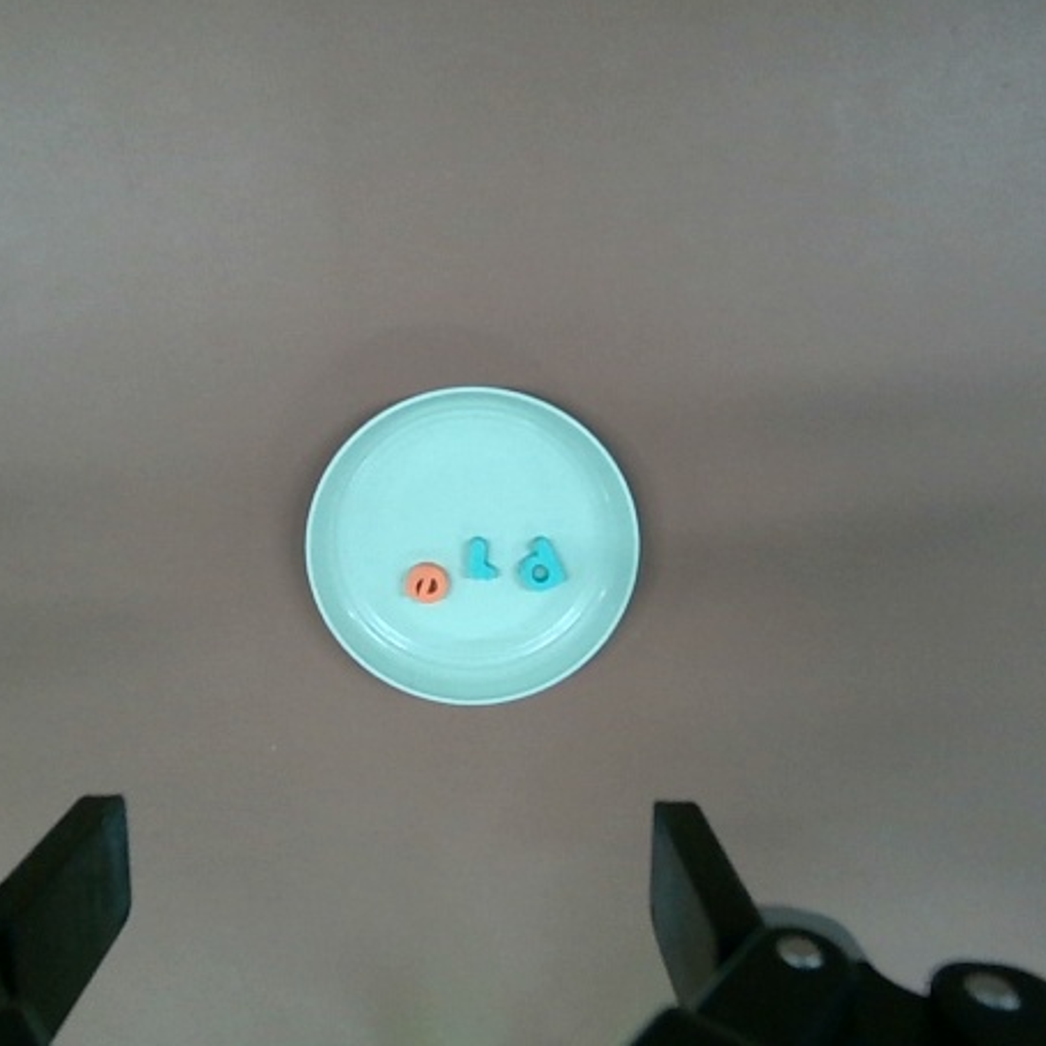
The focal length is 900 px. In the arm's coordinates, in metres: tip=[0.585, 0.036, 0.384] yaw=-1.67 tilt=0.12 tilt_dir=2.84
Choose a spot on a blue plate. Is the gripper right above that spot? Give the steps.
Blue plate: at (475, 482)
Going straight down, the gripper lands at: (447, 451)
Offset right in the picture: about 0.017 m
Offset up in the picture: about -0.019 m
Picture right, in the arm's axes = (cos(yaw), sin(yaw)) = (cos(-1.67), sin(-1.67)) = (-0.099, -0.995)
Picture up, in the arm's axes = (-sin(yaw), cos(yaw)) = (0.995, -0.099)
Move = offset right * picture right + offset up * picture up = 0.017 * (-0.099, -0.995) + (-0.019) * (0.995, -0.099) = (-0.021, -0.015) m
Goal = tip + move = (0.585, 0.036) + (-0.021, -0.015) = (0.564, 0.021) m
Length of the move = sqrt((-0.021)^2 + (-0.015)^2) = 0.026 m
Lined up (within 0.02 m)? 0.026 >= 0.02, so no
